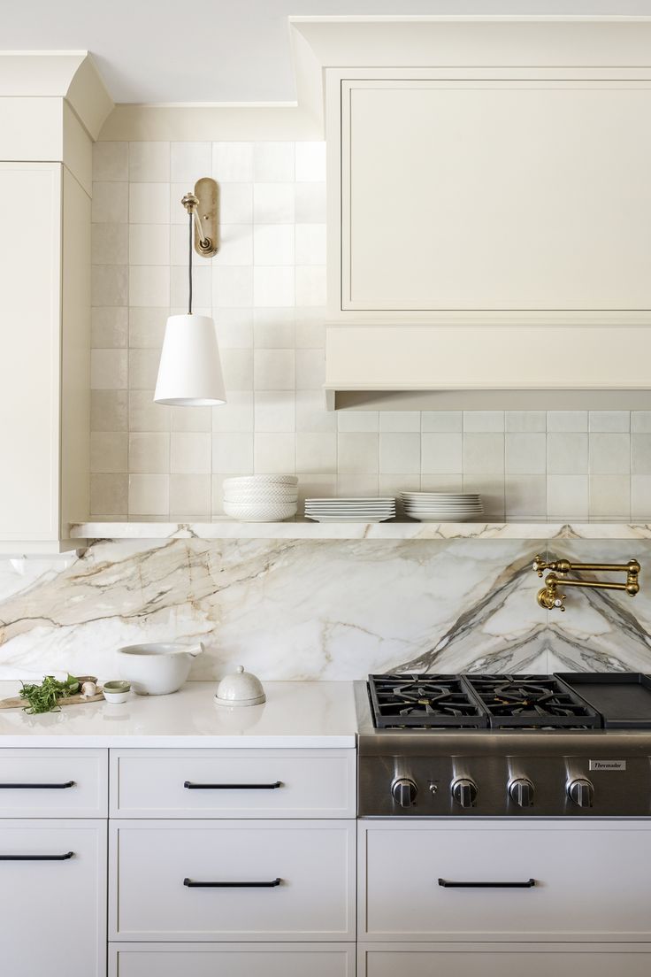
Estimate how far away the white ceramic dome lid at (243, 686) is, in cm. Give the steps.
Edge pixels: (214, 696), (266, 696)
Actual size: about 13.9 cm
Size in the image = 266 - 214 = 52 px
Focal length: about 740 px
Distance = focal length * actual size / size in the image = 740 * 13.9 / 52 = 197.8 cm
